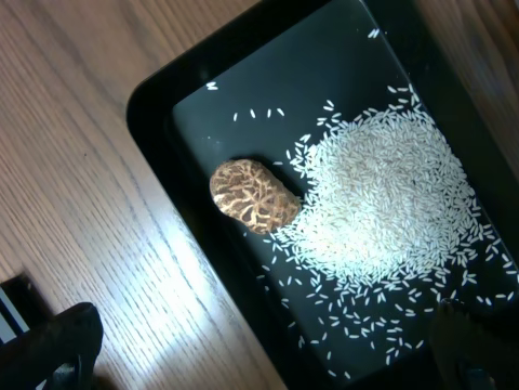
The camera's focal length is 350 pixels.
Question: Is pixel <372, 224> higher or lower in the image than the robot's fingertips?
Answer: Higher.

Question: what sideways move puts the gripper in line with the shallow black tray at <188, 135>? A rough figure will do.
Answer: Left: 2 inches.

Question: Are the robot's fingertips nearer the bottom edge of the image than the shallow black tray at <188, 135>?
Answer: Yes.

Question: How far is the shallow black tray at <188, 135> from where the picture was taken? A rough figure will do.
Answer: 10 inches.

